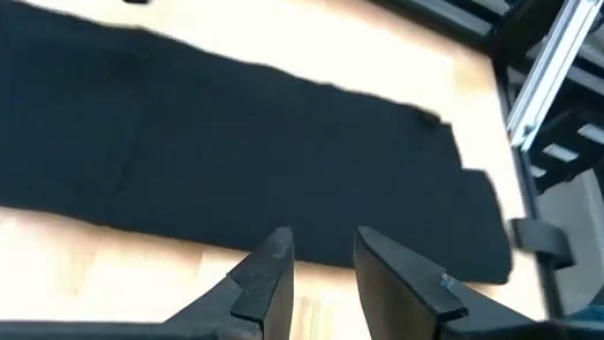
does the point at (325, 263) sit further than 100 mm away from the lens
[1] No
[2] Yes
2
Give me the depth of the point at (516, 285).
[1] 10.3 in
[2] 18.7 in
1
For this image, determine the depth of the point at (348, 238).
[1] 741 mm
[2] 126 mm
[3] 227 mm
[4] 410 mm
3
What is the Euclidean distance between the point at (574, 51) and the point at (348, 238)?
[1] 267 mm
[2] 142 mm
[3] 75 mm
1
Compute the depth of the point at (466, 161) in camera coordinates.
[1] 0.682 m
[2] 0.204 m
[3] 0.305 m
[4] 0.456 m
3
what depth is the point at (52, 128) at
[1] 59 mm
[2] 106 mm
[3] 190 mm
3
